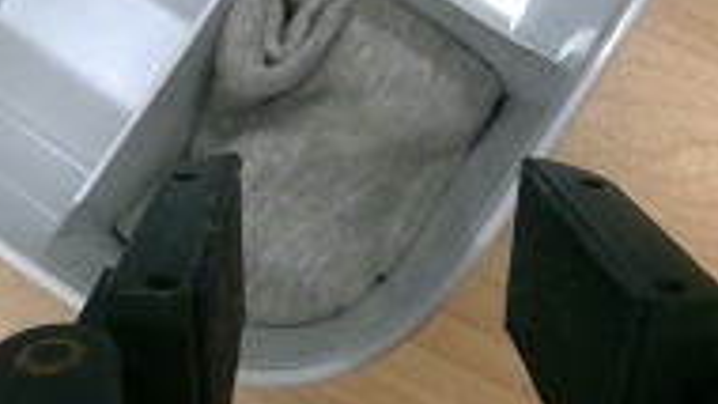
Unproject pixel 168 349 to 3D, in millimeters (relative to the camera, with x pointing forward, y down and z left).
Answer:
(73, 13, 17)

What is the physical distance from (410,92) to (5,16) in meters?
0.107

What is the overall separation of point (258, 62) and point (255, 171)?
2.2 centimetres

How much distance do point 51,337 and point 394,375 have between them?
13.8 cm

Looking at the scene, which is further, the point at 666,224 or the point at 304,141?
the point at 666,224

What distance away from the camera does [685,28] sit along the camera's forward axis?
8.28 inches

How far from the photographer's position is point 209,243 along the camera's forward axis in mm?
84

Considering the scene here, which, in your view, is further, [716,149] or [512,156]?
[716,149]

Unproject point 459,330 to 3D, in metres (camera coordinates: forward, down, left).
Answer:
(0.202, 0.031, -0.024)

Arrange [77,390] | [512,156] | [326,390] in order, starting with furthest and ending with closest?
[326,390] > [512,156] > [77,390]

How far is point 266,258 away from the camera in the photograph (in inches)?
6.37

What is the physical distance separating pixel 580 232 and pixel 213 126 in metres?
0.103

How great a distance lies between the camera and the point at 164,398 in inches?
2.95

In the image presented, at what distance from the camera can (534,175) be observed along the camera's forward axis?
0.099m

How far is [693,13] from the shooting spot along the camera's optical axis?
0.211 metres

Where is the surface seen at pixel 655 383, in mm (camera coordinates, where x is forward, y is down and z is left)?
(76, 16, -27)

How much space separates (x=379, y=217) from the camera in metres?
0.169

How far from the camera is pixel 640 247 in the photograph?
3.27 inches

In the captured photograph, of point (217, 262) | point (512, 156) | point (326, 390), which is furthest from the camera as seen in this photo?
point (326, 390)

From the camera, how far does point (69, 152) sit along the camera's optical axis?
0.652 feet

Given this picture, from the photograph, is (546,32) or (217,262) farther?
(546,32)

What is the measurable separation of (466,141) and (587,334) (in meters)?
0.098
